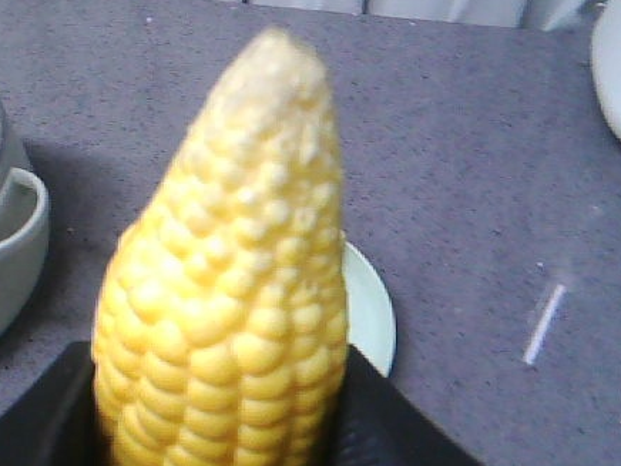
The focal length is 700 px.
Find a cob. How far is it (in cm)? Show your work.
Position in the image: (220, 339)
Endpoints: (100, 299), (346, 319)
Size in pixels = √((346 − 100)² + (319 − 299)²) = 247 px
True size ≈ 3.5 cm
Depth = focal length × true size ÷ size in pixels = 700 × 3.5 ÷ 247 = 9.9 cm
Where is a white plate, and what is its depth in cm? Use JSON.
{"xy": [372, 319], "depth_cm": 48.9}
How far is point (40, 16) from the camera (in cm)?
77.5
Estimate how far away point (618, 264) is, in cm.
52.6
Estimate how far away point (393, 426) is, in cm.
8.9
